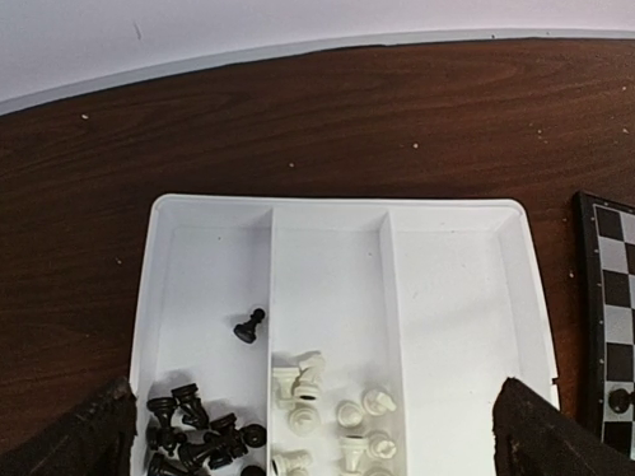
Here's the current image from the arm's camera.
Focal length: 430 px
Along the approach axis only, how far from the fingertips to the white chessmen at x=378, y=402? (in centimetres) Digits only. 9.7
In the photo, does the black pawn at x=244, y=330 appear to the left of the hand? Yes
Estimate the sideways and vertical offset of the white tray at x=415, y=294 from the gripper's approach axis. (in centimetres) right: 7.2, down: 10.6
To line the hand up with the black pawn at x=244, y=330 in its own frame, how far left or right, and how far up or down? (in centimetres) left: 4.6, down: 10.8
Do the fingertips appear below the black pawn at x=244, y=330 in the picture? Yes
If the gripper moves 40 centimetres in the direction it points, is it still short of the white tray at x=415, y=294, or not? No
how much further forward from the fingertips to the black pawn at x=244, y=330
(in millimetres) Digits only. 141
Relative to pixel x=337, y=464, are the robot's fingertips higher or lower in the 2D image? Higher
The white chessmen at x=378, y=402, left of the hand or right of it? right
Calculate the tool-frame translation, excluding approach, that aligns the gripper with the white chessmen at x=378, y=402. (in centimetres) right: 3.8, down: 12.8
